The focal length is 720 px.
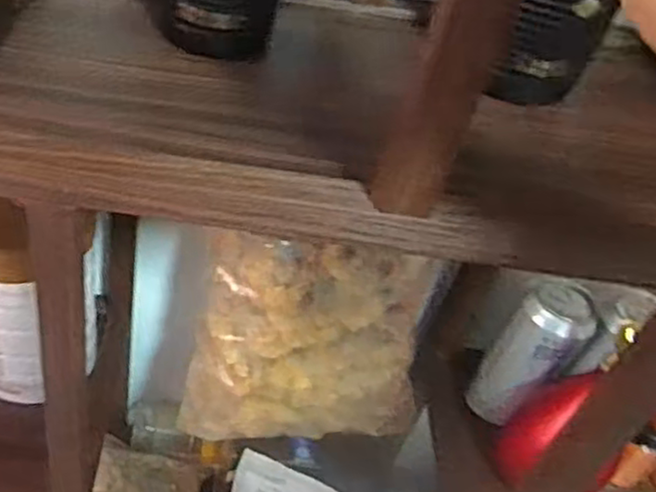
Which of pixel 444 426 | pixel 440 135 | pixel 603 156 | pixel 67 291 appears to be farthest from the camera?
pixel 444 426

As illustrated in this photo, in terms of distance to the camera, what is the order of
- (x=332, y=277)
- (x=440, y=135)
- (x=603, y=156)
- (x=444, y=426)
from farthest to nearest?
1. (x=444, y=426)
2. (x=332, y=277)
3. (x=603, y=156)
4. (x=440, y=135)

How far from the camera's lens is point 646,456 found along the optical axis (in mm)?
739

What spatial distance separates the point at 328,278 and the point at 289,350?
0.245 feet

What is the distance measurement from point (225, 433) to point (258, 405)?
2.01 inches

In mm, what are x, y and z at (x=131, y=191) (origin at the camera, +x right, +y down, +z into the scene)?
(-101, -28, 358)

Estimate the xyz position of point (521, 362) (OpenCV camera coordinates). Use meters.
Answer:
(0.176, 0.111, 0.728)

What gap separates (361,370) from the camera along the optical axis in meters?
0.661

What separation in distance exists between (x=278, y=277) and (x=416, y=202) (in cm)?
24.9

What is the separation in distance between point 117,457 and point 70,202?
0.592 meters

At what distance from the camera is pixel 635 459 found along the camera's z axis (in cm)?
74.6

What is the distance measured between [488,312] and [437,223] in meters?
0.442

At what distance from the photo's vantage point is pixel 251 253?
0.598m

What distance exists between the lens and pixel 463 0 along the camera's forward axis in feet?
0.978

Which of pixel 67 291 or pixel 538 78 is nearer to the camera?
pixel 67 291

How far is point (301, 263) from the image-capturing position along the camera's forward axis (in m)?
0.597

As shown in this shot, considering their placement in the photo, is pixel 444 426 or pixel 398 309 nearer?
pixel 398 309

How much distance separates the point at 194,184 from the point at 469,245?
14.2 cm

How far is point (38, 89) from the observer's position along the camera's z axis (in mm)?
408

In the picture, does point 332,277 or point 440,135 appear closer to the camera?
point 440,135

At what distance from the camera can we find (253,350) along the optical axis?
635mm

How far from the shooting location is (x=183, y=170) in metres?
0.358

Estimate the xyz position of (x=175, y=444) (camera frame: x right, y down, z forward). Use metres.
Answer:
(-0.199, 0.258, 0.904)
